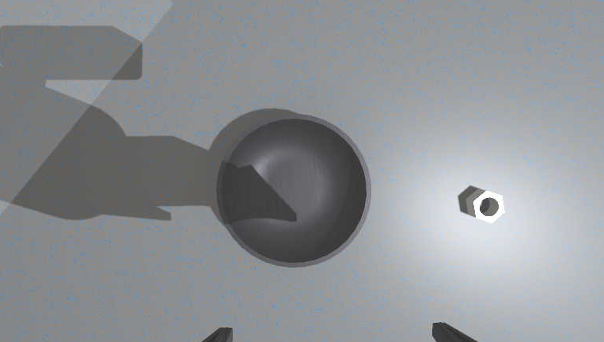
Input: How far does the camera sit from the nut located at (492, 209)? In millimetres, please. Answer in a sentence.
Output: Relative to the camera, the nut located at (492, 209) sits at a depth of 197 millimetres.
Input: Guess how far the bowl located at (294, 190) is from the lens. In millimetres, please. Answer in a sentence.
Output: The distance from the camera to the bowl located at (294, 190) is 202 millimetres.
Input: I'd like the distance from the camera to the point at (110, 176). In millimetres, please. Answer in a sentence.
Output: In camera coordinates, the point at (110, 176) has a depth of 210 millimetres.
Input: Where along the depth axis is the point at (35, 286), counting from the camera? In millimetres, please. Tell me briefly.
Output: The point at (35, 286) is at a depth of 217 millimetres.
Input: The nut located at (492, 209) to the bowl located at (294, 190), how far? In millimetres, please. Answer in a sentence.
Output: The nut located at (492, 209) and the bowl located at (294, 190) sit about 136 millimetres from each other.
Input: Range to the point at (283, 132)? In millimetres, please. Answer in a sentence.
Output: The distance between the lens and the point at (283, 132) is 191 millimetres.
Input: Work out how far the point at (530, 25) is from the camera's viewpoint. In millimetres, please. Answer in a sentence.
Output: The z-distance from the camera to the point at (530, 25) is 193 millimetres.
Input: What's the straight distance from the point at (563, 336) over to the point at (530, 25)? In millimetres, please. Answer in a sentence.
Output: The vector from the point at (563, 336) to the point at (530, 25) has a length of 219 millimetres.
